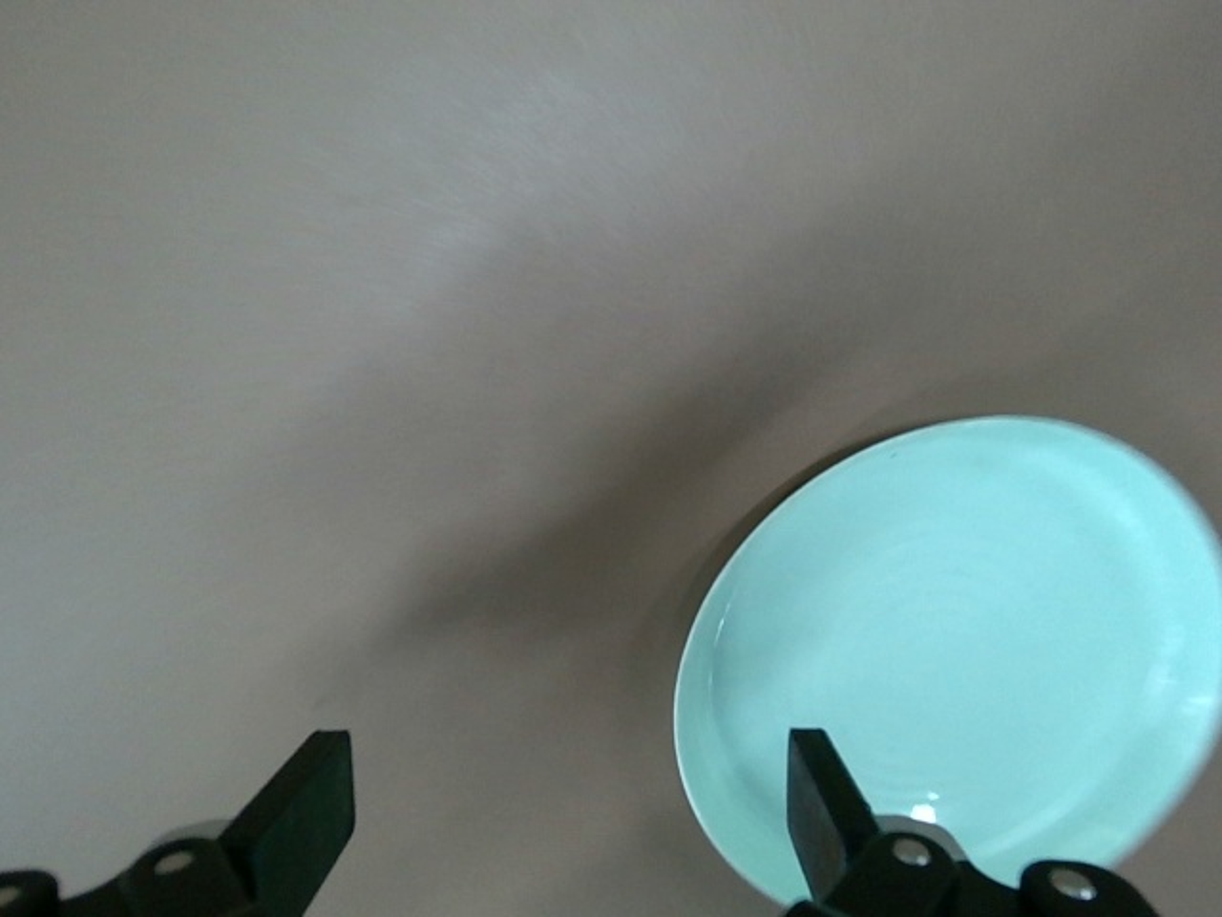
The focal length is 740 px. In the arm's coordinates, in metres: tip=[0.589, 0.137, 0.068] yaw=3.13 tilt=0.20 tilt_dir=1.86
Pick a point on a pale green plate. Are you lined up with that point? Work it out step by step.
Pale green plate: pixel (986, 600)
Going straight down, the gripper lands at: (569, 592)
Error right in the picture ~ 0.140 m
Error up in the picture ~ -0.011 m
Picture right, in the arm's axes = (cos(yaw), sin(yaw)) = (cos(3.13), sin(3.13)) = (-1.000, 0.012)
Picture up, in the arm's axes = (-sin(yaw), cos(yaw)) = (-0.012, -1.000)
Move = error right * picture right + error up * picture up = 0.140 * (-1.000, 0.012) + (-0.011) * (-0.012, -1.000) = (-0.140, 0.013) m
New position = tip + move = (0.589, 0.137) + (-0.140, 0.013) = (0.449, 0.150) m
Distance to move = sqrt((-0.140)**2 + 0.013**2) = 0.141 m
Lined up (within 0.02 m)? 0.141 >= 0.02, so no
